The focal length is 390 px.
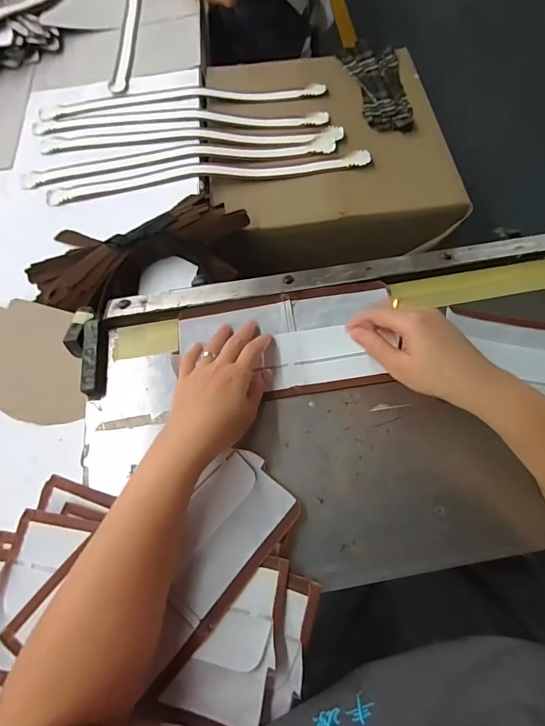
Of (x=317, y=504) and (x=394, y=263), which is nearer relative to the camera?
(x=317, y=504)

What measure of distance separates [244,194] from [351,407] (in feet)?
1.583

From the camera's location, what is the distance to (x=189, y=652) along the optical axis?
0.297 meters

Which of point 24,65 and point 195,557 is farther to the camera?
point 24,65

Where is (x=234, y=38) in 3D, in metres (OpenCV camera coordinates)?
(-0.105, -0.912, 1.116)

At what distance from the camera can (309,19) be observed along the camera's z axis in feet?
3.449

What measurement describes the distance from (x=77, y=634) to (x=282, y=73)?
100.6cm

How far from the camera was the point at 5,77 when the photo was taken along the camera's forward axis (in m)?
0.879

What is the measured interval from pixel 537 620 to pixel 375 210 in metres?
0.614

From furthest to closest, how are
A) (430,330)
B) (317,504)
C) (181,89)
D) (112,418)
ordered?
(181,89)
(112,418)
(317,504)
(430,330)

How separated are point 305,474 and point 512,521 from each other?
0.182 m

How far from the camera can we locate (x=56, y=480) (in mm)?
367

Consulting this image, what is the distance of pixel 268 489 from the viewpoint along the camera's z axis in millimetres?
342

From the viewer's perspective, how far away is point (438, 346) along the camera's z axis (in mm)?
311

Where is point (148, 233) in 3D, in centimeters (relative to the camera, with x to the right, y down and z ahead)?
(-18.1, -18.9, 58.4)

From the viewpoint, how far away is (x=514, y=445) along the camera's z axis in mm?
305

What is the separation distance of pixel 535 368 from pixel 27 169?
2.905 feet

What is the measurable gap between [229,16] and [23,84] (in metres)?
0.585

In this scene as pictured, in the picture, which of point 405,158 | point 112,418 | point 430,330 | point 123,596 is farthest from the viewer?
point 405,158

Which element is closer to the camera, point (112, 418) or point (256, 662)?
point (256, 662)

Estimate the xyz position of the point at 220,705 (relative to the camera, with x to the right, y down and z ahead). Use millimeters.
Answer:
(-38, 251, 286)

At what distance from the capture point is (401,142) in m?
0.728

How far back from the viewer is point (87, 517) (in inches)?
13.98
